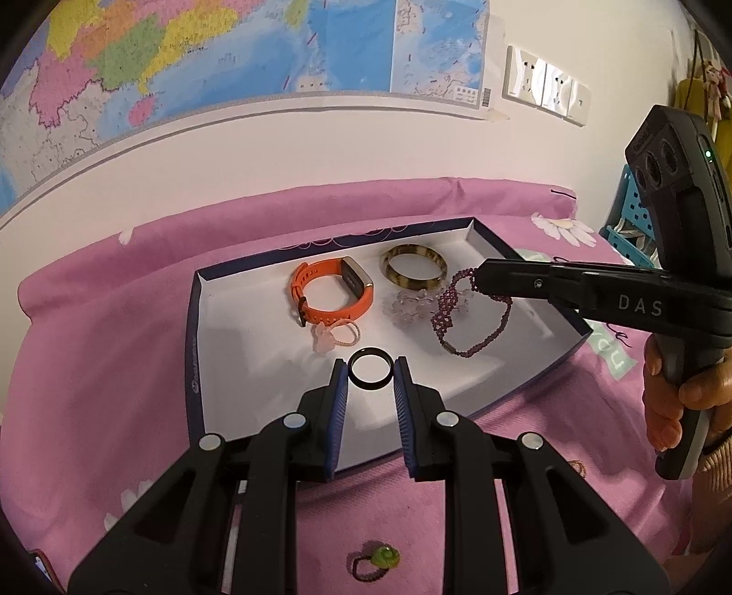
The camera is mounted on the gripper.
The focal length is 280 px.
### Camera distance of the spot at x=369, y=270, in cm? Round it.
The range from the camera to the spot at x=369, y=270 is 26 cm.

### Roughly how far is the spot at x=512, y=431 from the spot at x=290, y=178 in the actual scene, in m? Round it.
The segment joining the spot at x=512, y=431 and the spot at x=290, y=178 has a length of 0.32 m.

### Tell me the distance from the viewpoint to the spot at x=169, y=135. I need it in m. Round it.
The spot at x=169, y=135 appears at a camera distance of 0.20 m.

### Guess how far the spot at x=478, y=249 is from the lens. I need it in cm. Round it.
The range from the camera to the spot at x=478, y=249 is 30 cm.

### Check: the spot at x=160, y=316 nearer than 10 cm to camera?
No.

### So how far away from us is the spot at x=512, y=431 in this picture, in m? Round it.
From where the picture was taken, the spot at x=512, y=431 is about 0.16 m away.

